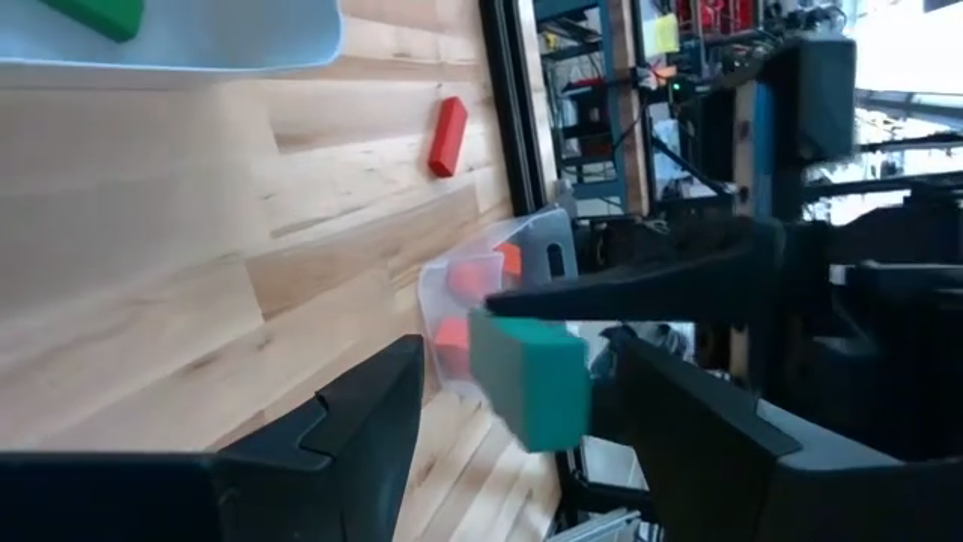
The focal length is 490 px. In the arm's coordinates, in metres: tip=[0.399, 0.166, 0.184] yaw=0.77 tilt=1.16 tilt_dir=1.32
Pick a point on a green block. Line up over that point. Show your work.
Green block: at (112, 23)
Going straight down, the gripper lands at: (82, 356)
Offset right in the picture ≈ -0.013 m, after correcting for the viewing angle (in raw pixels, the point is right of the landing spot)
Offset up in the picture ≈ 0.136 m
Picture right, in the arm's axes = (cos(yaw), sin(yaw)) = (cos(0.77), sin(0.77)) = (0.718, 0.696)
Picture up, in the arm's axes = (-sin(yaw), cos(yaw)) = (-0.696, 0.718)
Move = offset right × picture right + offset up × picture up = -0.013 × (0.718, 0.696) + 0.136 × (-0.696, 0.718) = (-0.104, 0.089) m
Goal = tip + move = (0.399, 0.166) + (-0.104, 0.089) = (0.295, 0.255) m
Length of the move = √((-0.104)² + 0.089²) = 0.137 m
Already lined up (within 0.02 m)? 0.137 ≥ 0.02, so no
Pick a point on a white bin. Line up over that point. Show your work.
White bin: at (208, 42)
Going straight down, the gripper lands at: (82, 356)
Offset right in the picture ≈ 0.032 m
Offset up in the picture ≈ 0.157 m
Picture right, in the arm's axes = (cos(yaw), sin(yaw)) = (cos(0.77), sin(0.77)) = (0.718, 0.696)
Picture up, in the arm's axes = (-sin(yaw), cos(yaw)) = (-0.696, 0.718)
Move = offset right × picture right + offset up × picture up = 0.032 × (0.718, 0.696) + 0.157 × (-0.696, 0.718) = (-0.086, 0.135) m
Goal = tip + move = (0.399, 0.166) + (-0.086, 0.135) = (0.313, 0.301) m
Length of the move = √((-0.086)² + 0.135²) = 0.160 m
Already lined up (within 0.02 m)? 0.160 ≥ 0.02, so no
